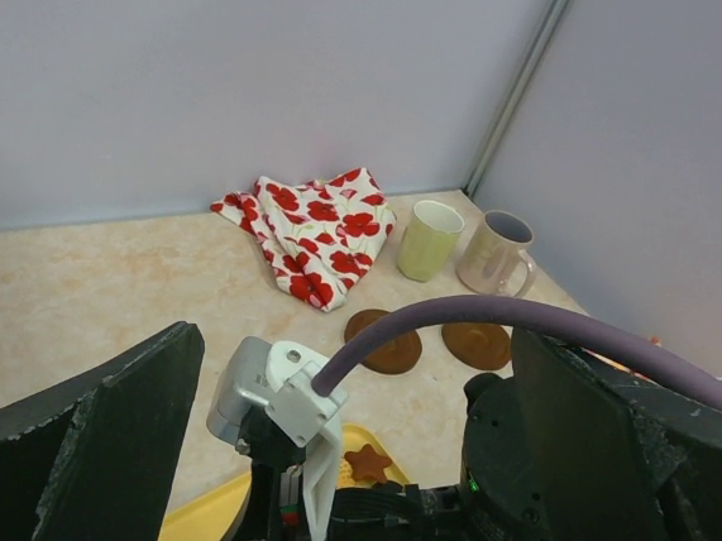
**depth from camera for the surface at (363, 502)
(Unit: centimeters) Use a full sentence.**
From where the picture was taken, the surface at (363, 502) is about 24.3 centimeters away.

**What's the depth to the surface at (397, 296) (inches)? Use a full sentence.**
From where the picture was taken, the surface at (397, 296) is about 33.4 inches away.

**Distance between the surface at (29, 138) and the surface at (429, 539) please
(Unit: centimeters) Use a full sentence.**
In the real scene, the surface at (29, 138) and the surface at (429, 539) are separated by 70.2 centimeters, point to point.

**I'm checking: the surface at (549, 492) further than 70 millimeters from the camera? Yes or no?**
Yes

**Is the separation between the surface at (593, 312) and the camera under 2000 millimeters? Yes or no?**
Yes

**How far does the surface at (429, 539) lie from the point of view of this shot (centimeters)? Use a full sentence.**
The range from the camera to the surface at (429, 539) is 22.8 centimeters.

